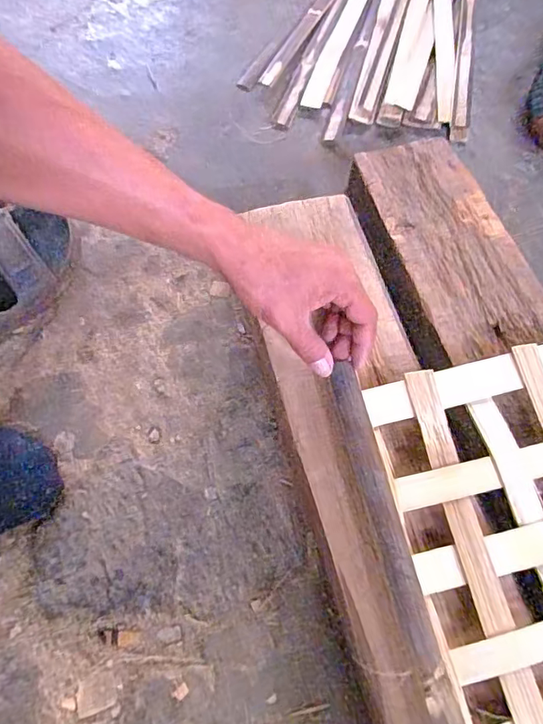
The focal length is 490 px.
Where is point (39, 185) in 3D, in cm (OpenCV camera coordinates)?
(-12.7, -9.7, 27.0)

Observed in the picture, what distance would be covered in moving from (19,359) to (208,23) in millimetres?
502

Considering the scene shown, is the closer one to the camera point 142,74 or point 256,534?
point 256,534

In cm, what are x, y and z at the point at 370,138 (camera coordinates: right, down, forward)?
(11.5, -25.9, 55.2)

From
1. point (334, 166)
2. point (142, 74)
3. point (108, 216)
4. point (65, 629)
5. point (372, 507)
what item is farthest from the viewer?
point (142, 74)

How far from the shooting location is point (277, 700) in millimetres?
360

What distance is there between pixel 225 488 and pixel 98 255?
26.6 centimetres

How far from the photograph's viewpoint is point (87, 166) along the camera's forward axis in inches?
10.69

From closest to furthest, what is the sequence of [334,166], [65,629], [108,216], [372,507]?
[108,216] < [372,507] < [65,629] < [334,166]

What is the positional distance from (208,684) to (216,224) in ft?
1.054

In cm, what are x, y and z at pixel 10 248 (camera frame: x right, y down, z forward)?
(-23.9, -10.5, 45.6)

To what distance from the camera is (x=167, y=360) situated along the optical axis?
1.520 ft

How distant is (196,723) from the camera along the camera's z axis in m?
0.357

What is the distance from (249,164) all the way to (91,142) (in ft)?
1.003

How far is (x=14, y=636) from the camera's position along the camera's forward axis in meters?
0.385

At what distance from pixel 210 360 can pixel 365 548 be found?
0.212 meters

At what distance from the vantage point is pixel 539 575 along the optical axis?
33.1cm

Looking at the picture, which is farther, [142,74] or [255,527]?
[142,74]

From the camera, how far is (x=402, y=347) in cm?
40.2

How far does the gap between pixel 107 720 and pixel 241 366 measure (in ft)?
0.915

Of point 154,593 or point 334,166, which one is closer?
point 154,593

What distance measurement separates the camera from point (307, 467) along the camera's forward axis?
0.369m

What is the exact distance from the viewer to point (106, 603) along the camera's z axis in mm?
385
